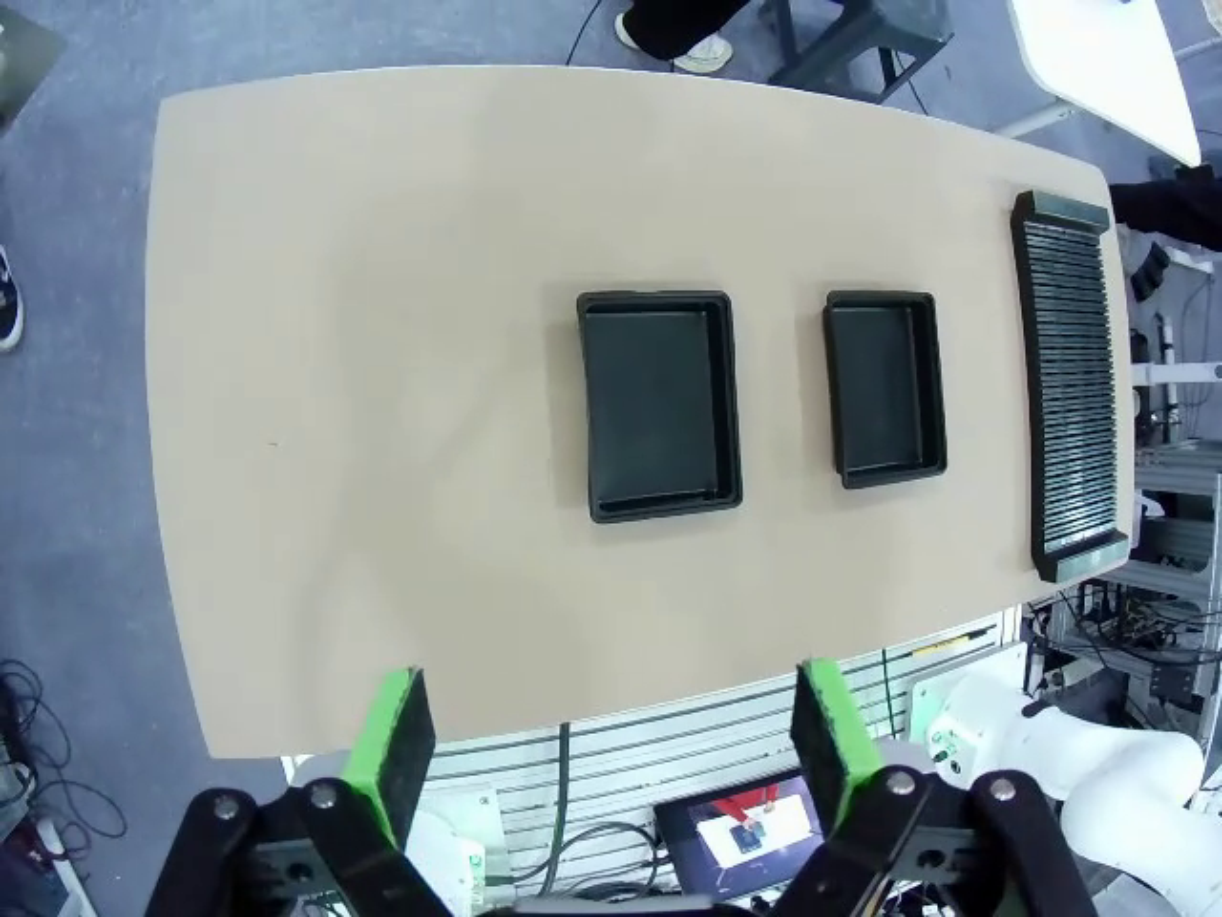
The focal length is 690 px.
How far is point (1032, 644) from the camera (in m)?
1.93
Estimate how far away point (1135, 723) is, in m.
2.15
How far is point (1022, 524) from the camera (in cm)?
74.5
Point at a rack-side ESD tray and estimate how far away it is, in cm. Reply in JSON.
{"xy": [883, 388], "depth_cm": 66.9}
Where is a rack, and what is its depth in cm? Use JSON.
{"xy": [1072, 383], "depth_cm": 73.1}
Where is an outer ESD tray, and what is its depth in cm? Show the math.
Position in the image: (661, 404)
Edges: (653, 292), (666, 517)
Size in pixels = √((666 - 653)² + (517 - 292)²) = 225 px
Real size ≈ 19.1 cm
Distance from the camera = focal length · real size / size in pixels = 690 · 19.1 / 225 = 58.6 cm
